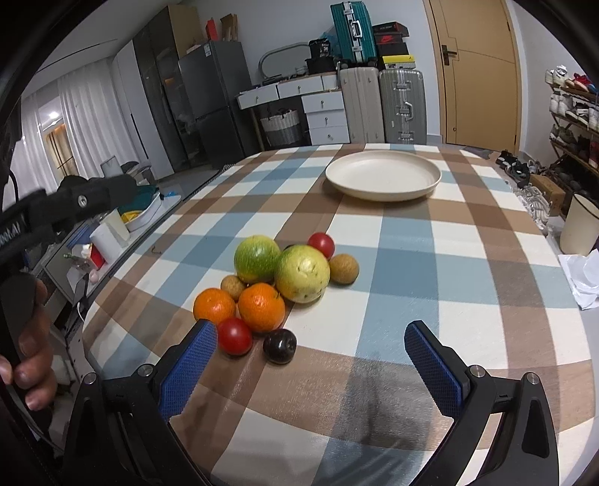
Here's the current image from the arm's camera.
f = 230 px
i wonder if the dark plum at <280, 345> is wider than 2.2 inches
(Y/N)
N
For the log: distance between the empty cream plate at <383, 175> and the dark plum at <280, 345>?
roughly 0.334 metres
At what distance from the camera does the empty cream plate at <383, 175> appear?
0.370 metres, roughly.
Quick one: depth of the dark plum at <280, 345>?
Estimated at 0.159 metres.
